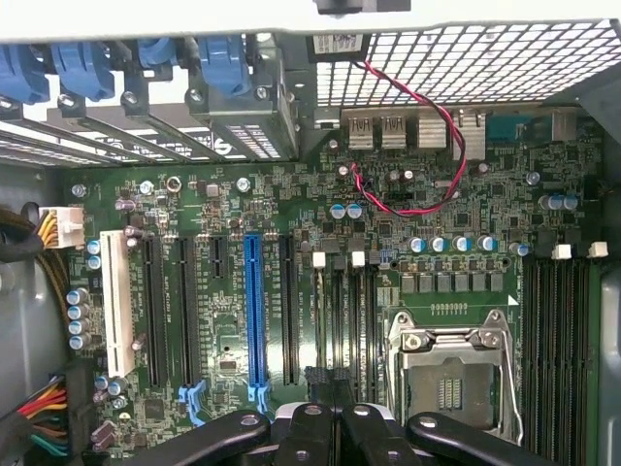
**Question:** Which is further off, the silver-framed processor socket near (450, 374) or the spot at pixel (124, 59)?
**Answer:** The silver-framed processor socket near (450, 374) is deeper.

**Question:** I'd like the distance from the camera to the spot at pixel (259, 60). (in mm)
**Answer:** About 118 millimeters from the camera.

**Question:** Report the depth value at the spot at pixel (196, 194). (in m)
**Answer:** 0.230 meters or so.

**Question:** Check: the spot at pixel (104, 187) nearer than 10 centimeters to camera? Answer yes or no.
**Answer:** no

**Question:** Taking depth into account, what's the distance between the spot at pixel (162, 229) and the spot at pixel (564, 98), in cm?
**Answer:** About 22.7 centimeters apart.

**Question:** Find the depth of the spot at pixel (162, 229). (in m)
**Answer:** I'd say 0.231 meters.

